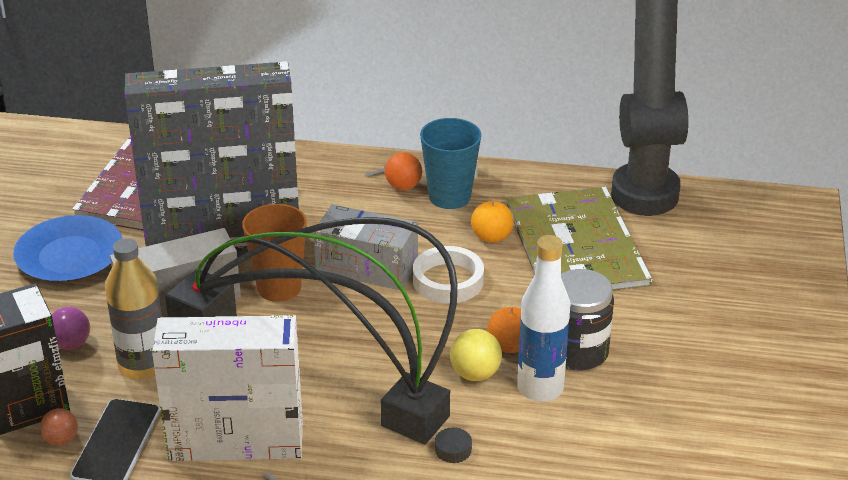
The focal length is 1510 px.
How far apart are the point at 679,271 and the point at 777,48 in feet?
7.782

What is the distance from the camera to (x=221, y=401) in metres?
1.775

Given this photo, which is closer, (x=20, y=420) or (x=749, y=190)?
(x=20, y=420)

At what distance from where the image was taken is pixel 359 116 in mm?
4039

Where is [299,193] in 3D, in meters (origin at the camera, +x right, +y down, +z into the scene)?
(-0.188, -0.070, 2.279)

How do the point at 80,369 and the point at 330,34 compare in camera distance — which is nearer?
the point at 80,369

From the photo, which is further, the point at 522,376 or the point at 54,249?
the point at 54,249

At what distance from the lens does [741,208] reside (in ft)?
7.384

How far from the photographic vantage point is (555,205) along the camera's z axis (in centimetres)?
223.3

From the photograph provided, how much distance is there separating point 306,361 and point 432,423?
0.218 metres

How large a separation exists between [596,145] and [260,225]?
6.534 ft

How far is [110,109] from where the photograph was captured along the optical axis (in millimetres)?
3924

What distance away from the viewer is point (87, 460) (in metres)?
1.822

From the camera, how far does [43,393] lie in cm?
186.2

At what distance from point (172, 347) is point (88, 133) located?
78.1 centimetres

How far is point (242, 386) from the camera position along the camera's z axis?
1.761 meters

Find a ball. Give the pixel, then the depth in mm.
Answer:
[403, 171], 2248 mm

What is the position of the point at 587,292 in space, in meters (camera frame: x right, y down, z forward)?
(0.207, 0.067, 1.915)
